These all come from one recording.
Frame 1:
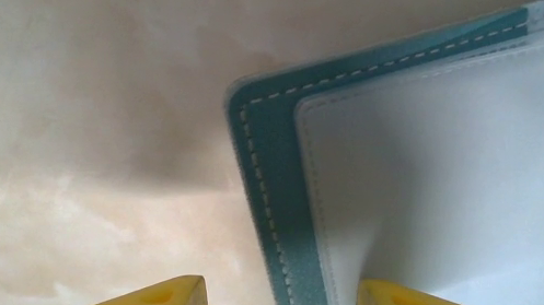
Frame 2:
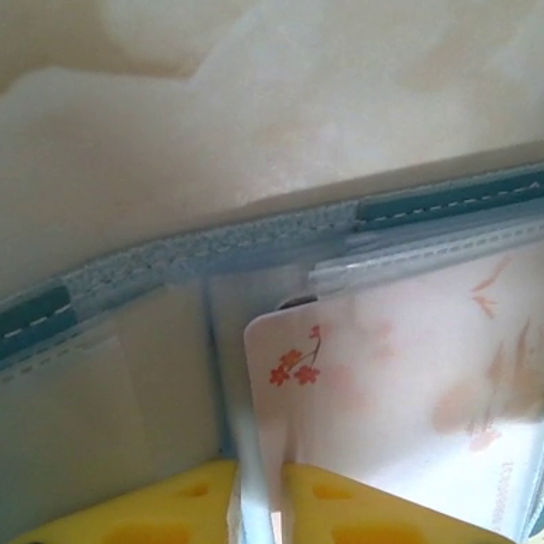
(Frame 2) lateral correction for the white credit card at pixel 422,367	right
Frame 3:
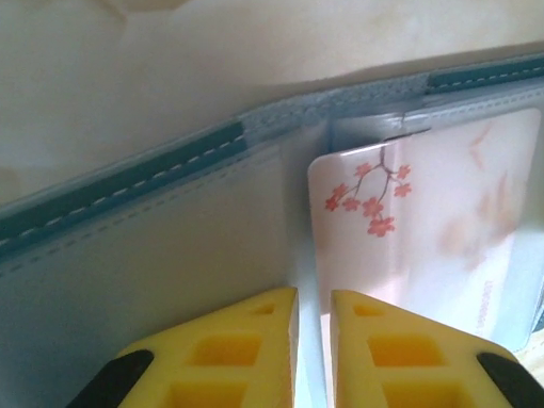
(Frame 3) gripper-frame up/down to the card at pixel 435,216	up 0.6 inches
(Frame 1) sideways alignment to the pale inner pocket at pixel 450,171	right 1.4 inches
